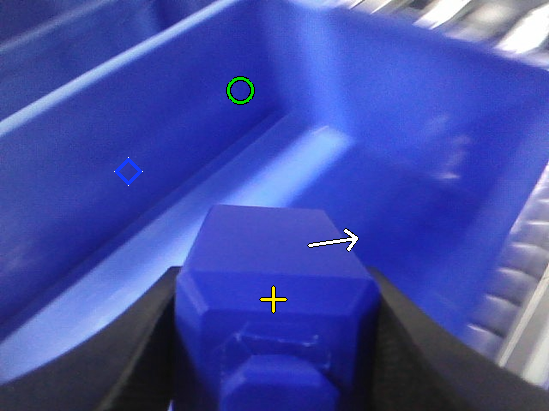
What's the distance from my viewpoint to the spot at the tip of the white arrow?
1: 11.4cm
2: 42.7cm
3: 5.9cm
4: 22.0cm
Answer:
2
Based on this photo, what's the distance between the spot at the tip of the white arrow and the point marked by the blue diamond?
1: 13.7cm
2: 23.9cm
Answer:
2
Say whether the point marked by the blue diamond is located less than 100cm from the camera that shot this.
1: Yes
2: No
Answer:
1
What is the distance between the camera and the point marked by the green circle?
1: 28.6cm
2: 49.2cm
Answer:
2
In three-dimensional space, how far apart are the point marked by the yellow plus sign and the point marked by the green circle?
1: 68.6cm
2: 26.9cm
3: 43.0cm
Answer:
3
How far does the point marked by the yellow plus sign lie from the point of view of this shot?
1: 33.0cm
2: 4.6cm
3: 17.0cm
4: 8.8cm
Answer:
4
